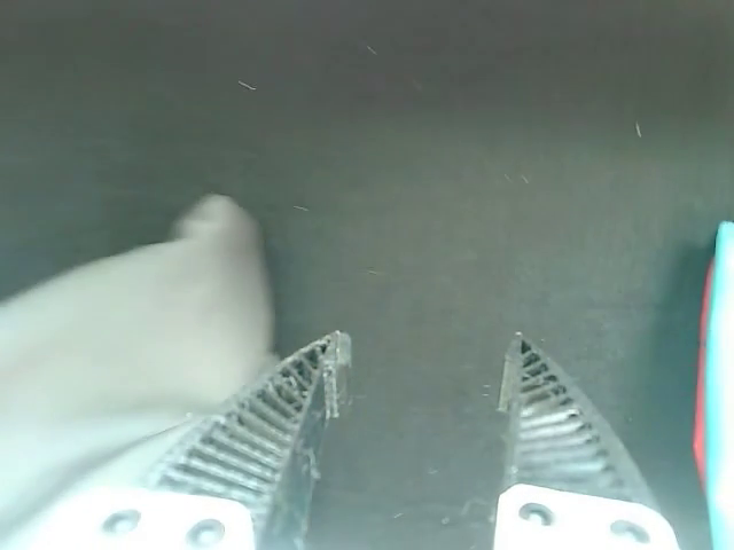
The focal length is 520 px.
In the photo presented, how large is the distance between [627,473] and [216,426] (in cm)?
6.9

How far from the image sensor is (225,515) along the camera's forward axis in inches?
2.96

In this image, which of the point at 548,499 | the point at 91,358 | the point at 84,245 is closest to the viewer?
the point at 548,499

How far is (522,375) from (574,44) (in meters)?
0.214

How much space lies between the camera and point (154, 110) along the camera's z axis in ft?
0.936

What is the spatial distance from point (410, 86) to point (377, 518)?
211 mm

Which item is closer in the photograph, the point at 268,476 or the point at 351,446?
the point at 268,476

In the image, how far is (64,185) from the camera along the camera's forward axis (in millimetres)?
285

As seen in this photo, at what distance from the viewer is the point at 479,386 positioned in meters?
0.242

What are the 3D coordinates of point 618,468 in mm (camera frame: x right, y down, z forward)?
(42, 33, 85)

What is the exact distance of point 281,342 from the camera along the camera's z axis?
0.840ft

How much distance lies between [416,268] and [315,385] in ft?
0.489

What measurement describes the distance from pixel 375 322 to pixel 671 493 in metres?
0.149

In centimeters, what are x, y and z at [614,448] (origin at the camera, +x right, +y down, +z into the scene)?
(4.3, 3.1, 8.9)

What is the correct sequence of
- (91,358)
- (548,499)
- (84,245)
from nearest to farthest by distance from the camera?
(548,499), (91,358), (84,245)

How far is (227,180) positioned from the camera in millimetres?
273

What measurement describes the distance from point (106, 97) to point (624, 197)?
10.86 inches

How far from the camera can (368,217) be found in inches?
10.27

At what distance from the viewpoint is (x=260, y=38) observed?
28.4 cm

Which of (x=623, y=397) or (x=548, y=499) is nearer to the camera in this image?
(x=548, y=499)

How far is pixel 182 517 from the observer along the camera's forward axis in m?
0.073

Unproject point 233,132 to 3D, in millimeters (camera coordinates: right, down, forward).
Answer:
(-68, -72, 277)
